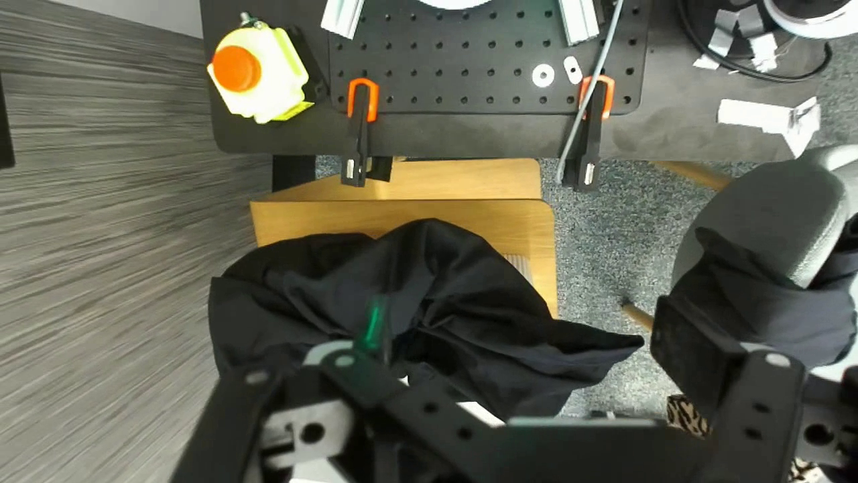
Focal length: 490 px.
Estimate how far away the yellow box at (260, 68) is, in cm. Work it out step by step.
Actual size ≈ 8.5 cm
Endpoints: (218, 92), (295, 50)
Apparent size = √((295 - 218)² + (92 - 50)²) = 88 px
Depth = focal length × actual size / apparent size = 490 × 8.5 / 88 = 47.3 cm
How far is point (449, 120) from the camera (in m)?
0.495
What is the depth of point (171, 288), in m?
0.834
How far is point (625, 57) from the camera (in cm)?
44.5
